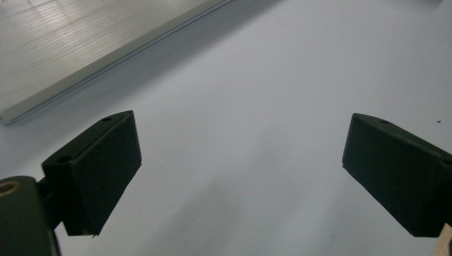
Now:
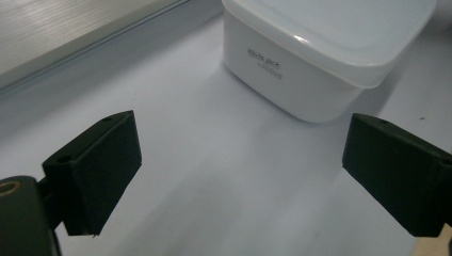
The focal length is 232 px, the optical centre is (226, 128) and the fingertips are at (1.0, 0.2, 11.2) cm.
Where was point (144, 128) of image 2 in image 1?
[165, 136]
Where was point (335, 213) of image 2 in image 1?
[347, 216]
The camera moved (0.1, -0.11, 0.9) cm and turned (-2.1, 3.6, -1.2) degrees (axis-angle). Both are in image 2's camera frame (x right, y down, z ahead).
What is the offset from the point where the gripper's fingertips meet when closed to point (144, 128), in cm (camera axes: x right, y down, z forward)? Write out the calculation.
In image 1: (165, 136)
Lens distortion: small
Without the rotation = (165, 136) rotated by (2.1, -3.6, 1.2) degrees = (149, 126)
Shift in x = 149 - 144 = 5 px, too small to triangulate
Estimated depth ≈ 15.8 cm
Right of the camera = (x - centre x) * depth / focal length = (144 - 226) * 15.8 / 232 = -5.6 cm
Down from the camera = (y - centre y) * depth / focal length = (128 - 128) * 15.8 / 232 = 0.0 cm
From the fingertips = (right, down, depth) - fingertips = (-5.6, 0.0, 15.8) - (1.0, 0.2, 11.2) = (-6.6, -0.2, 4.6) cm
Between the fingers? no
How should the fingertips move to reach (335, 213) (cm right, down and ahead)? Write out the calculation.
In image 1: (347, 216)
Lens distortion: small
Without the rotation = (347, 216) rotated by (2.1, -3.6, 1.2) degrees = (326, 206)
Shift in x = 326 - 335 = -9 px, too small to triangulate
Estimated depth ≈ 13.7 cm
Right of the camera = (x - centre x) * depth / focal length = (335 - 226) * 13.7 / 232 = 6.4 cm
Down from the camera = (y - centre y) * depth / focal length = (213 - 128) * 13.7 / 232 = 5.0 cm
From the fingertips = (right, down, depth) - fingertips = (6.4, 5.0, 13.7) - (1.0, 0.2, 11.2) = (5.4, 4.8, 2.5) cm
Between the fingers? no
